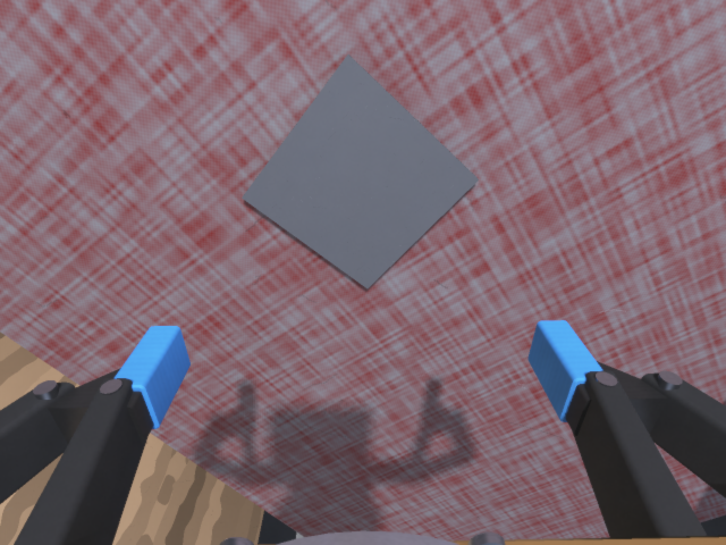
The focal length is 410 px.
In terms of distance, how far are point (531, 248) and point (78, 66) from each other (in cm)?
22.7

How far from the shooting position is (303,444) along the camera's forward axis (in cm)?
29.7

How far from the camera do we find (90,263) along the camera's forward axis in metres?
0.220

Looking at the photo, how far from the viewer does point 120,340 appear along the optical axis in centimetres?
24.6

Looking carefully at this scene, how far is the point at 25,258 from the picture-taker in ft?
0.714

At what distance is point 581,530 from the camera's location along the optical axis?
1.180ft

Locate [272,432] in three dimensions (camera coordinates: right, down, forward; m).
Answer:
(-0.064, 0.114, 0.290)

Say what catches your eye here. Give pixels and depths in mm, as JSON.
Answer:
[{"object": "tile", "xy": [359, 177], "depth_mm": 192}]

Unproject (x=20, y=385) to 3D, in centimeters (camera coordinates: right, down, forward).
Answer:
(-41.4, 13.7, 49.2)

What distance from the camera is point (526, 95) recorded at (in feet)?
0.587

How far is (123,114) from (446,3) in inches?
5.75

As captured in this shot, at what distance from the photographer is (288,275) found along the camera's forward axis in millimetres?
224

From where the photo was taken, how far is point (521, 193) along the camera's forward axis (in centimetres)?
20.2

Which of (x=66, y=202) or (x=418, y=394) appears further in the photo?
(x=418, y=394)

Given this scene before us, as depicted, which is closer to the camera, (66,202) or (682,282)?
(66,202)

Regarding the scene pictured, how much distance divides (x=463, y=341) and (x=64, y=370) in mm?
253

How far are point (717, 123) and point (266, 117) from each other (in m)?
0.205

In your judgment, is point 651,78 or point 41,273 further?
point 41,273
